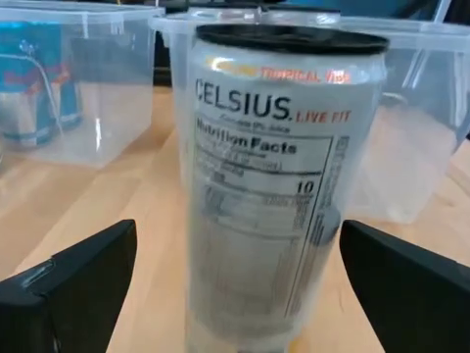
(1) With a depth crop keeping only points farther than some threshold, which of the black-topped can at (286, 79) or the soda can at (24, 122) could be kept while the other is removed?
Solution: the soda can
(2) If the soda can at (24, 122) were moved across to the opposite side of the gripper, which way would it go in the image, right or left?
Solution: right
(3) If the wrist rolled 180 degrees so the camera is upside down, would the soda can at (24, 122) show up to the right or left of the black-topped can at (286, 79)?
Solution: right
